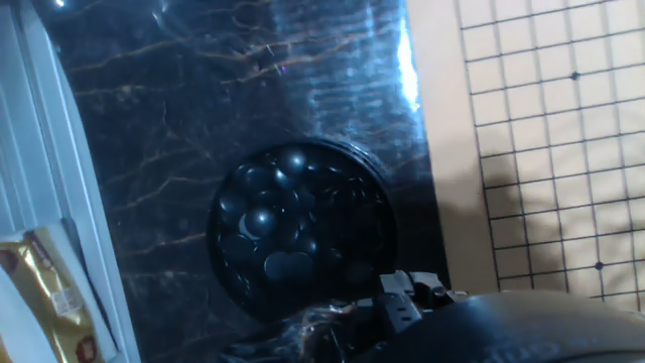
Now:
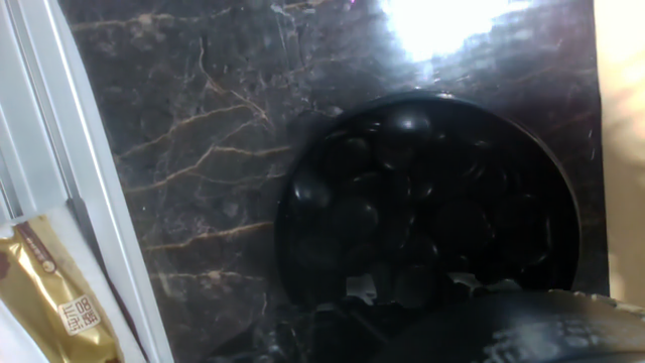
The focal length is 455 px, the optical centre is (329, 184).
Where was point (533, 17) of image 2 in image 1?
[383, 92]
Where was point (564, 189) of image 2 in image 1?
[387, 199]
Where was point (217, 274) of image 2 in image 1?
[171, 274]
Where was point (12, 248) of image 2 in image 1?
[21, 250]
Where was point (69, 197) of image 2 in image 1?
[63, 216]
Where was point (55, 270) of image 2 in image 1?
[51, 266]
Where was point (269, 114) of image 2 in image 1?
[211, 154]
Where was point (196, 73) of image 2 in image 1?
[160, 125]
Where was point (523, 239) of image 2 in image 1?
[370, 234]
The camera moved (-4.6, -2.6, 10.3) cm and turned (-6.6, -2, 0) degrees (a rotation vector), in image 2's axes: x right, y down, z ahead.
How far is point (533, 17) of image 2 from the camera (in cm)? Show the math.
In image 1: (383, 92)
Lens distortion: small
Without the rotation = (383, 92) rotated by (6.6, 2, 0) degrees = (401, 35)
Parallax in x = 401 - 533 = -132 px
Pixels from centre = 401 - 329 = 72 px
Depth = (focal length × move right - pixels from centre × move ahead) / parallax = (455 × (-4.6) - 72 × 10.3) / (-132) = (-2093 - 741.6) / (-132) = -2834.6 / (-132) = 21.5 cm
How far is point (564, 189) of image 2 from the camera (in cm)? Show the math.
In image 1: (387, 199)
Lens distortion: small
Without the rotation = (387, 199) rotated by (6.6, 2, 0) degrees = (403, 146)
Parallax in x = 403 - 564 = -161 px
Pixels from centre = 403 - 329 = 74 px
Depth = (focal length × move right - pixels from centre × move ahead) / parallax = (455 × (-4.6) - 74 × 10.3) / (-161) = (-2093 - 762.2) / (-161) = -2855.2 / (-161) = 17.7 cm
